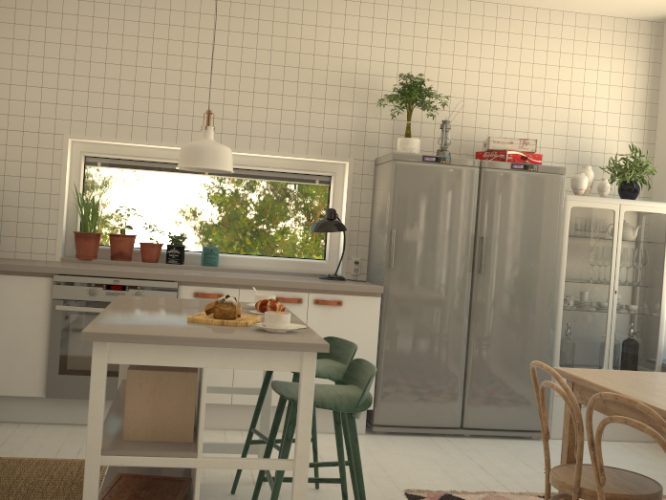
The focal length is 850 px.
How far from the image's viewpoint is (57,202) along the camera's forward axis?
5.41 metres

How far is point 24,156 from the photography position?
211 inches

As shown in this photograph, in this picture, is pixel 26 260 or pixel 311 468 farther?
pixel 26 260

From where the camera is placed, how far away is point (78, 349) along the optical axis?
16.0 feet

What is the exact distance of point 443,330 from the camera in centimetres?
532

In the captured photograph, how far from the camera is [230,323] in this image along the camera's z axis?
3.08 metres

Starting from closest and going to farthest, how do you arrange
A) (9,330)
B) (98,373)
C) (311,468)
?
(98,373), (311,468), (9,330)

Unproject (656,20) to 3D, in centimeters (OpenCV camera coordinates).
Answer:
(229, -162, 602)

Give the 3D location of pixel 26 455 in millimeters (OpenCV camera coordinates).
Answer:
(-1554, 1041, 4277)

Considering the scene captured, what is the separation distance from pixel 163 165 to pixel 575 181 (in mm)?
2721

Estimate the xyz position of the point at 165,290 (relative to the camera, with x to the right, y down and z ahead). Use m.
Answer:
(-0.98, 0.24, 4.96)

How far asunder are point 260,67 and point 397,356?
2.09 meters

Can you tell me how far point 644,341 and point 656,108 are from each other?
5.57 feet

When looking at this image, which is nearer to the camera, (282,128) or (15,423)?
(15,423)

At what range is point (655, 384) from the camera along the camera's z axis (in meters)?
3.12

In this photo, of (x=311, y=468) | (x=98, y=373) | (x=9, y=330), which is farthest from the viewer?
(x=9, y=330)

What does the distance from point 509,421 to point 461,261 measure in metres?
1.06

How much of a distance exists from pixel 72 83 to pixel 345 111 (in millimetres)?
1785

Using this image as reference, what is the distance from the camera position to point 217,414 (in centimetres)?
512

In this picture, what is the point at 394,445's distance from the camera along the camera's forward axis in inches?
199

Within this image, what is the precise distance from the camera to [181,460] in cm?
276

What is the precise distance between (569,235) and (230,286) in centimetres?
222

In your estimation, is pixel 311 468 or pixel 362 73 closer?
pixel 311 468
